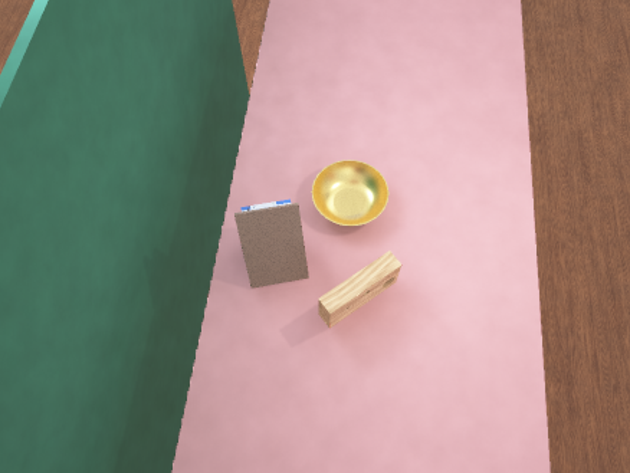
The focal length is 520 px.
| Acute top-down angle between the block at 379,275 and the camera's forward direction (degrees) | 56 degrees |
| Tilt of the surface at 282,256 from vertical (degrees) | 30 degrees |
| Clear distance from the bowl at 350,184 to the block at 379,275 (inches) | 4.1 inches |
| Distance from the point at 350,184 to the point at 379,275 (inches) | 12.0 inches |
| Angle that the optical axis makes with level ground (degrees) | 63 degrees |
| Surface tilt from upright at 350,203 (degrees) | 90 degrees |
